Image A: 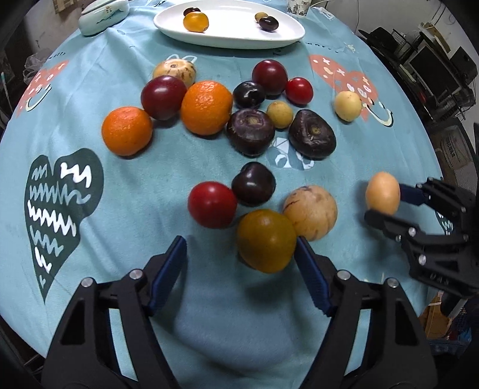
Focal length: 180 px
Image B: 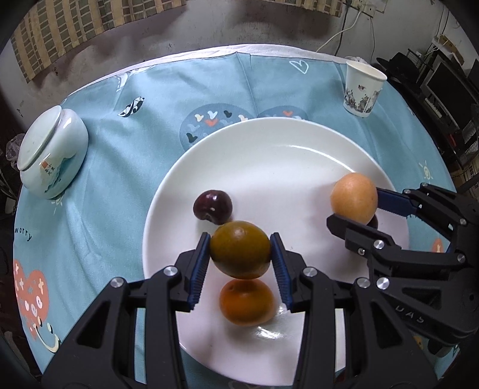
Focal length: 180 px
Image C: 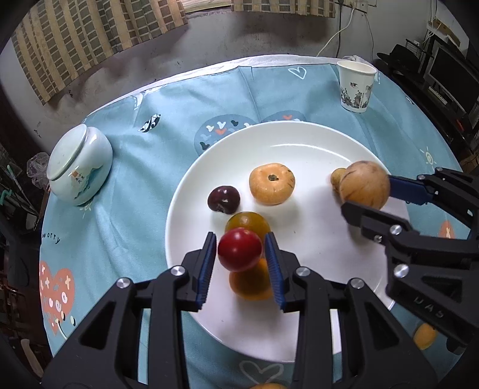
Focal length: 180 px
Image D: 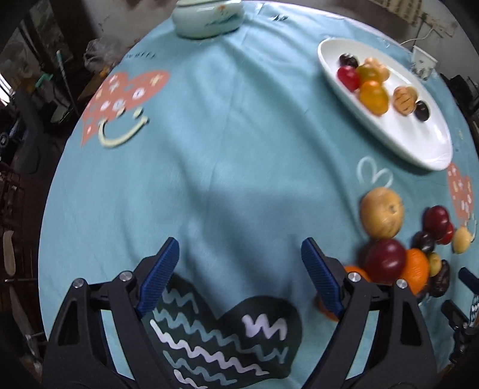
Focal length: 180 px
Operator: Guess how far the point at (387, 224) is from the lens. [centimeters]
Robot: 10.9
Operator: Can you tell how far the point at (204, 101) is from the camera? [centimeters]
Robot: 18.0
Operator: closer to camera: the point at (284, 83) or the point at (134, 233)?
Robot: point at (134, 233)
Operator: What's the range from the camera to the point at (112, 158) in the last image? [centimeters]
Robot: 16.1
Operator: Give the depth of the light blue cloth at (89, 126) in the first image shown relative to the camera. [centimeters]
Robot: 13.6
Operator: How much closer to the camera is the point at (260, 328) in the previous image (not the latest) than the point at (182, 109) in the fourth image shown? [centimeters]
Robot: 5.0
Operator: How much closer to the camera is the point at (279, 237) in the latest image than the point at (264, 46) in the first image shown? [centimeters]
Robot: 4.8
